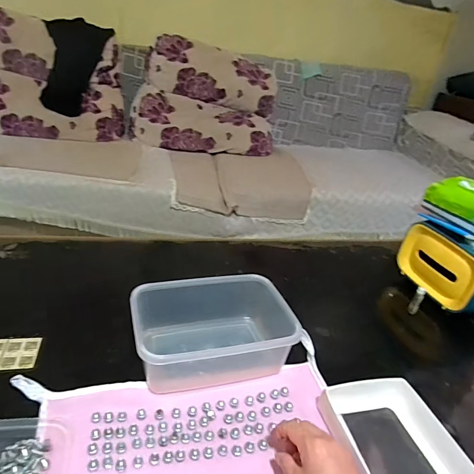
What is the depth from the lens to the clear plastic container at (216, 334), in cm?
57.2
